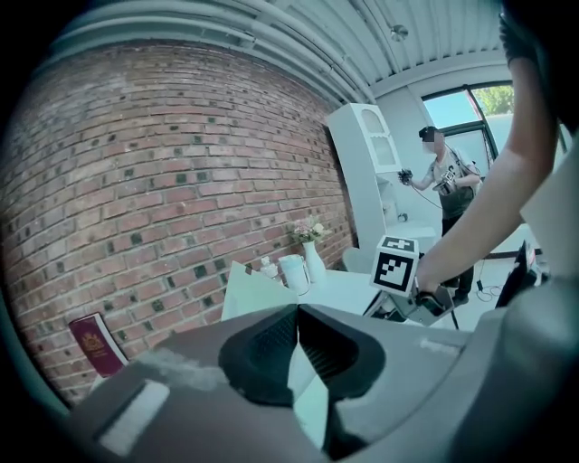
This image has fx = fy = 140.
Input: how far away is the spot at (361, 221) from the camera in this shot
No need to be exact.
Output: 1.03 m
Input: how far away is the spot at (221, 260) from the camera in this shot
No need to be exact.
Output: 0.48 m
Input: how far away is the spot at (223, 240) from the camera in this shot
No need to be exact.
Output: 0.49 m
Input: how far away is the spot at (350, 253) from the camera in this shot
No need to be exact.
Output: 0.86 m
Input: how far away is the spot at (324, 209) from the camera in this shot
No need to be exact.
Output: 0.91 m
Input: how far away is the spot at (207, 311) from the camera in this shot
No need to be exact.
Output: 0.42 m
